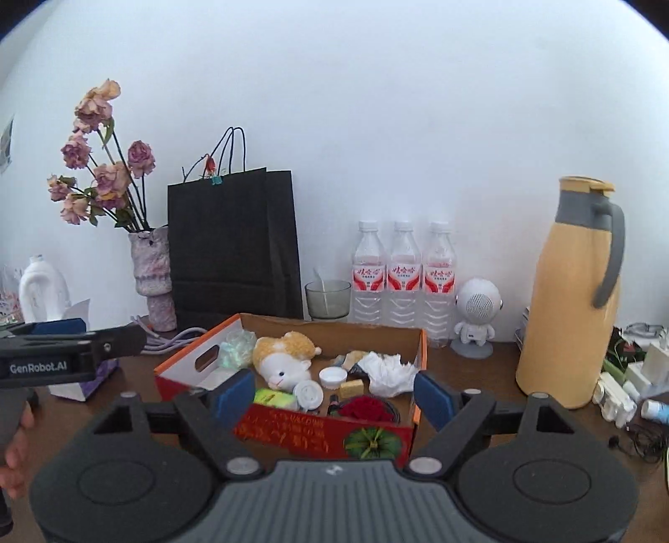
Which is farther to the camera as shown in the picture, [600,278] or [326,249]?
[326,249]

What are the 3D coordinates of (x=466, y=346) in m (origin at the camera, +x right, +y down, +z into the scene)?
(0.233, 0.082, 0.518)

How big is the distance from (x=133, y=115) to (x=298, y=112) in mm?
514

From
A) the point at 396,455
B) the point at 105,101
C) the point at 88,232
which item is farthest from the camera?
the point at 88,232

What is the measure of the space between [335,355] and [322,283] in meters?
0.16

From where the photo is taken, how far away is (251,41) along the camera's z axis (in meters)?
0.48

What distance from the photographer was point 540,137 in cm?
41.6

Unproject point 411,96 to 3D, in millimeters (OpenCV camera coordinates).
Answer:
(135, -368, 458)

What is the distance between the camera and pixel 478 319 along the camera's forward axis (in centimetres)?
49.0

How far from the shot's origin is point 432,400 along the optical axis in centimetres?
11.2

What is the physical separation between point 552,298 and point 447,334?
0.22 m

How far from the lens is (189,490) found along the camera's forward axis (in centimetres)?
4.5

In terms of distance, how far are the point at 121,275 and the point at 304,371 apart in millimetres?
724

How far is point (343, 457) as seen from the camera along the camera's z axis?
11.58 inches

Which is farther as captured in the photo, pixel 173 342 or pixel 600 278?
pixel 173 342

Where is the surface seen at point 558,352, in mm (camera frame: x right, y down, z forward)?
(291, 67, 329)

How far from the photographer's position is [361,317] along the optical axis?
0.56 meters

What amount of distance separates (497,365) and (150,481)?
1.738 feet

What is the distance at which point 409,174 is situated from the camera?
0.51 metres

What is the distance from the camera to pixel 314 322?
1.654 feet

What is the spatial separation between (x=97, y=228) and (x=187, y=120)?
0.49 meters

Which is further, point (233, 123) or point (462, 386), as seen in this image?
point (233, 123)

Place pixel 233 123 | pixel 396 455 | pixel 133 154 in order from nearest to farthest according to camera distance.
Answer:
pixel 396 455
pixel 133 154
pixel 233 123
